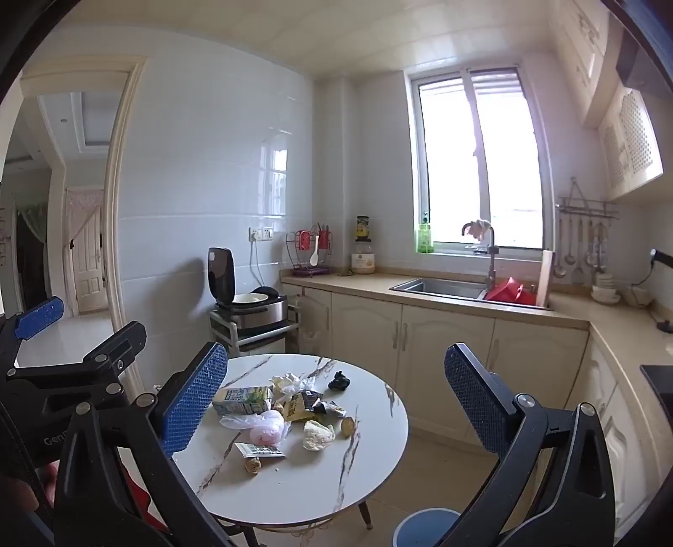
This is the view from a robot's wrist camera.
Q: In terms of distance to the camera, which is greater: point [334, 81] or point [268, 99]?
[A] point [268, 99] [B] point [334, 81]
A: [B] point [334, 81]
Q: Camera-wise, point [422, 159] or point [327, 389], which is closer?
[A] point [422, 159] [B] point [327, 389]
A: [B] point [327, 389]
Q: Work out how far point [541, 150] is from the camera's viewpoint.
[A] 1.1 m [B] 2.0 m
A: [A] 1.1 m
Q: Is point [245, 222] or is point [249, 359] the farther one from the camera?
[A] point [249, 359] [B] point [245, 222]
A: [B] point [245, 222]
